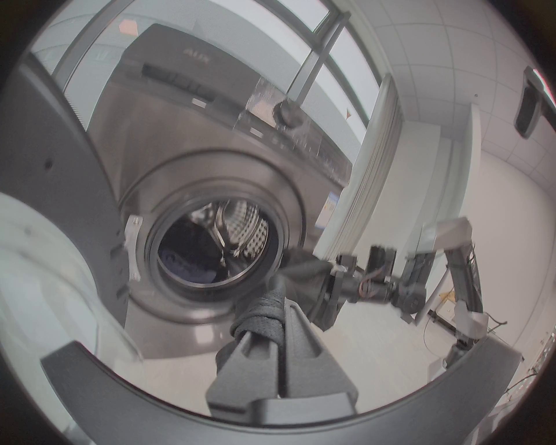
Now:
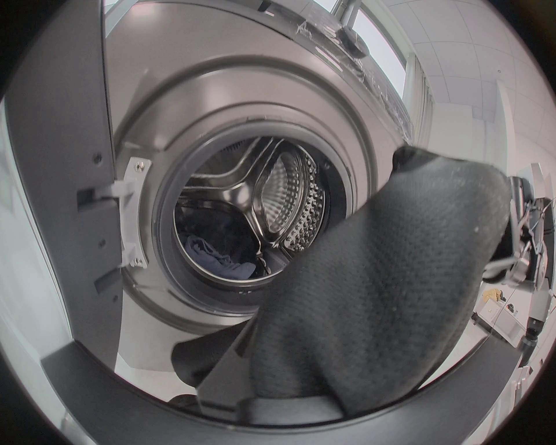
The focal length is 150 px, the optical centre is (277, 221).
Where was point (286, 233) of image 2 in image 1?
[245, 245]
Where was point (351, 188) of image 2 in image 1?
[283, 224]
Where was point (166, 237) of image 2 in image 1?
[154, 262]
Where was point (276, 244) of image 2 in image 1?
[237, 253]
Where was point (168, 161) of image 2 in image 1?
[154, 219]
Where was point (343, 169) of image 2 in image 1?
[276, 217]
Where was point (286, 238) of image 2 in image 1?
[245, 249]
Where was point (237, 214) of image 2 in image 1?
[202, 230]
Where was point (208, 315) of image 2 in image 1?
[181, 311]
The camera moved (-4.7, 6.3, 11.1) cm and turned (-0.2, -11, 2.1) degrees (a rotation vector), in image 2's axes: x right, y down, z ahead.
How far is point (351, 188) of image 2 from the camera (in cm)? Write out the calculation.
In image 1: (283, 224)
Lens distortion: too large to triangulate
Depth by eye ≈ 24.2 cm
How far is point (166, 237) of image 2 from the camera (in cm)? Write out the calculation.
In image 1: (154, 262)
Lens distortion: too large to triangulate
Depth by eye ≈ 14.9 cm
